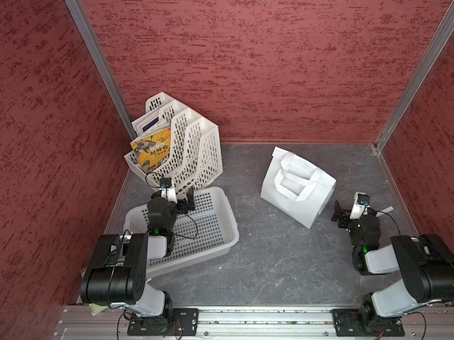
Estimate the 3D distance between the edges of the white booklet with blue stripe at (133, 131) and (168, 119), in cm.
13.8
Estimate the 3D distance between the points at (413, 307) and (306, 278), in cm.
34.8
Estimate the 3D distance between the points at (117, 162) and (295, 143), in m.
0.83
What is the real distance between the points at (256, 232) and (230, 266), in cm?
15.2
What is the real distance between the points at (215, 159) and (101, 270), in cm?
60.3
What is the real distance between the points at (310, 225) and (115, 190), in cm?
82.3
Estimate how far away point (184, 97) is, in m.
1.06
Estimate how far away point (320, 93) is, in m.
1.06
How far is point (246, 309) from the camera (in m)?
0.79
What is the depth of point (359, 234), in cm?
73.9
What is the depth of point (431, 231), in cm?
92.7
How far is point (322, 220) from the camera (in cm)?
97.7
